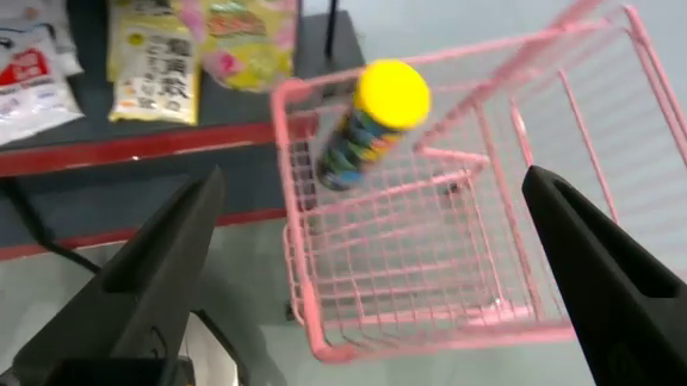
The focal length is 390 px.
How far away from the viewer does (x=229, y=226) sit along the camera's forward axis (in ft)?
3.52

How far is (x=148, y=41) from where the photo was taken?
2.073 feet

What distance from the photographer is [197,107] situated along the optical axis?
637 millimetres

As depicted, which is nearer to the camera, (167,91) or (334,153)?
(334,153)

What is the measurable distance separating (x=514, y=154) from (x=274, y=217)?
31.14 inches

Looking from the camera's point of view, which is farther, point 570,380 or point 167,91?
point 570,380

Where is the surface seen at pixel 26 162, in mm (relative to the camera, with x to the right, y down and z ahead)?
(-498, -48, 610)

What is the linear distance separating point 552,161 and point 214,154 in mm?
1106

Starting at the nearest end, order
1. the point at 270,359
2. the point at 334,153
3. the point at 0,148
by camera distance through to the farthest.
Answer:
1. the point at 334,153
2. the point at 0,148
3. the point at 270,359

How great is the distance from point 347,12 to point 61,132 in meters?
0.96

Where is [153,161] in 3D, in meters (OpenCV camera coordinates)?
(-0.487, -0.081, 0.997)

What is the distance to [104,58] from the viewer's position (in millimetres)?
643

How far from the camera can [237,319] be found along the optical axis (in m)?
1.04

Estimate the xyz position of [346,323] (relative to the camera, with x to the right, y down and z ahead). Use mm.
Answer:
(7, 342, 1025)

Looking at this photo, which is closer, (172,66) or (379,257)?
(172,66)

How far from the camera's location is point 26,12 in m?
0.60

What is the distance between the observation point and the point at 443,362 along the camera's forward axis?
1.09 m

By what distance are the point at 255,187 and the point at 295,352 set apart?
450 millimetres

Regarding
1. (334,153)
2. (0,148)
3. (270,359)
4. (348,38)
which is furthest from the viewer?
(348,38)

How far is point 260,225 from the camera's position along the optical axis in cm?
108.2

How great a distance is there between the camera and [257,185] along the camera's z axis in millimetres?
1011

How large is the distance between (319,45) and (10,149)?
880mm

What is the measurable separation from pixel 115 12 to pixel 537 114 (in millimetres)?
1279
